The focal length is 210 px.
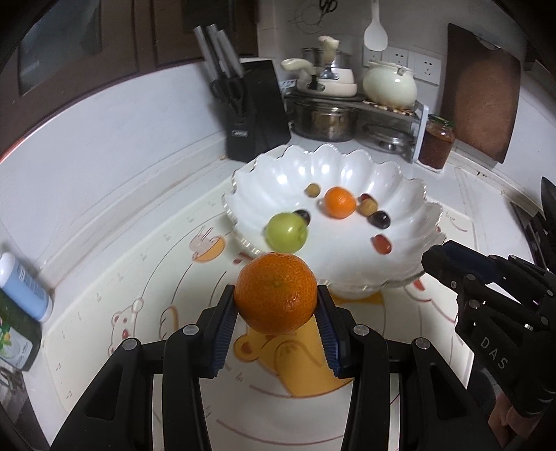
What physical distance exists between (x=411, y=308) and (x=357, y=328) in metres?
0.188

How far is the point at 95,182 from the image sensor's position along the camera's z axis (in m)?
0.269

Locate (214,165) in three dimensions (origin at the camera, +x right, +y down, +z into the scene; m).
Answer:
(-0.141, -0.165, 0.467)

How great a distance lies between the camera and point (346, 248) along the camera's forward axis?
266 millimetres

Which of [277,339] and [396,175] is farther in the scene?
[396,175]

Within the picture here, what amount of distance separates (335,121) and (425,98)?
13.24 inches

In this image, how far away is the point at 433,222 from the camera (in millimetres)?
219

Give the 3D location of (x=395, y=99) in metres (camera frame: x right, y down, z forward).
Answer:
(0.313, -0.355, 0.407)

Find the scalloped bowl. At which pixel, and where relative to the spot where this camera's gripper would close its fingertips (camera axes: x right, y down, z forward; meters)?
(400, 194), offset (0.200, -0.100, 0.165)

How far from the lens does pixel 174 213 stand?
1.133ft

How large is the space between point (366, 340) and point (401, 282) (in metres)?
0.124

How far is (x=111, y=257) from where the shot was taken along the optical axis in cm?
27.6

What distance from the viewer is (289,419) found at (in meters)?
0.136

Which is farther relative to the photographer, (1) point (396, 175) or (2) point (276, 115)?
(2) point (276, 115)

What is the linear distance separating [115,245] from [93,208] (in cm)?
8.4

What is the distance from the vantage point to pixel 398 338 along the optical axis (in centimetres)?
18.1

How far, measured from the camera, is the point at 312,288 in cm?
10.4

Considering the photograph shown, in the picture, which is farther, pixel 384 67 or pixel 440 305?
pixel 384 67
